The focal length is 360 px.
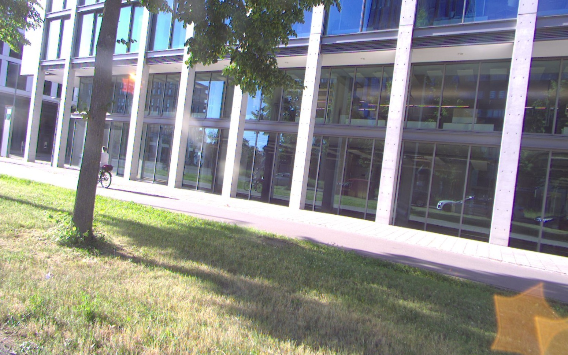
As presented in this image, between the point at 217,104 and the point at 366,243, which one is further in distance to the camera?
the point at 217,104

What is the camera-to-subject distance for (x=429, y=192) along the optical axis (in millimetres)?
14818

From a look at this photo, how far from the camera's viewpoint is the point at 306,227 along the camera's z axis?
10979 mm

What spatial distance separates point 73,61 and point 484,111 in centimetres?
2531

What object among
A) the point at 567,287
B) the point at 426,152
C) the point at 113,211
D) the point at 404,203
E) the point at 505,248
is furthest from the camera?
the point at 426,152

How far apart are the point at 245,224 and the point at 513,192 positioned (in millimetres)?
8577

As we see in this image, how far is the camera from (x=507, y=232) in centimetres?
1184

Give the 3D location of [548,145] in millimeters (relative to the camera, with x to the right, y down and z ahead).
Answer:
(9201, -1076, 12924)

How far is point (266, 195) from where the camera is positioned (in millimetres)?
20415

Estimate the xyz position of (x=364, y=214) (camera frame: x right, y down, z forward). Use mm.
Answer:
(3920, 1738, 17907)

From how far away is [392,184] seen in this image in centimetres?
1364

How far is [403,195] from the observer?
1680 cm

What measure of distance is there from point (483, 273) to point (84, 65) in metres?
25.9

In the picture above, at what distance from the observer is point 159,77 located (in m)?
24.0

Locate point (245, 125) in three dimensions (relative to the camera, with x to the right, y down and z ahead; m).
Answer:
(-1.93, -2.48, 17.73)

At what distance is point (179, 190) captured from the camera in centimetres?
1836

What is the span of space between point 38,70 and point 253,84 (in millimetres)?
27715

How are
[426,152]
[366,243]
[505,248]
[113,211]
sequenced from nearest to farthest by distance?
[113,211] < [366,243] < [505,248] < [426,152]

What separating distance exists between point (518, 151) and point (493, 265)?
483 centimetres

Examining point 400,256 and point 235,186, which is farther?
point 235,186

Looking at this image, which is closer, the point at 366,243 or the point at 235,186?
the point at 366,243

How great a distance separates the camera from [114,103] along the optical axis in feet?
17.0

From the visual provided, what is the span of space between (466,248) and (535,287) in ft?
11.6
